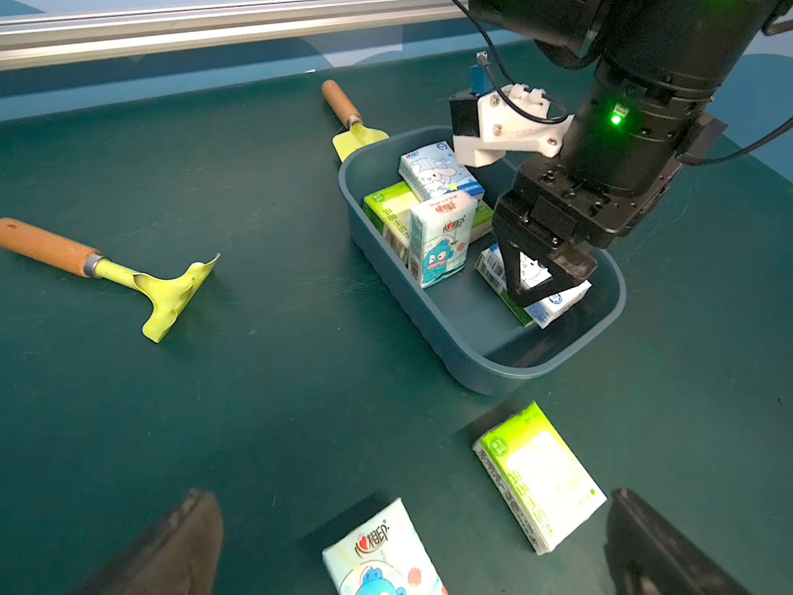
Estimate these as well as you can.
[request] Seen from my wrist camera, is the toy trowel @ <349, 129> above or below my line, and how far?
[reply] 0.8 in up in the wrist view.
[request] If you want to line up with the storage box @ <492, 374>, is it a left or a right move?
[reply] Going by the photo, right.
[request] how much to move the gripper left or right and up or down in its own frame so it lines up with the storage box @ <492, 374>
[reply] Move 2.1 in to the right and 3.6 in down.
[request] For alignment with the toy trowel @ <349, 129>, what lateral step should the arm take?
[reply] Something like 2.9 in to the left.
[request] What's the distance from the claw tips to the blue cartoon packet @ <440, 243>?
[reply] About 9.2 in straight-line.
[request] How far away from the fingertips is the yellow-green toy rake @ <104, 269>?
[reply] approx 12.4 in
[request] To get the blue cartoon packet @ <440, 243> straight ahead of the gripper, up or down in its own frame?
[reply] Move the gripper down.
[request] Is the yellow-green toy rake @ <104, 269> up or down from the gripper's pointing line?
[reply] Move the gripper down.
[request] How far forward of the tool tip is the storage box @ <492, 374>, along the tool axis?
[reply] 5.7 in more.
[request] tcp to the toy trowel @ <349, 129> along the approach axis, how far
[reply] Roughly 15.5 in ahead of the tips.
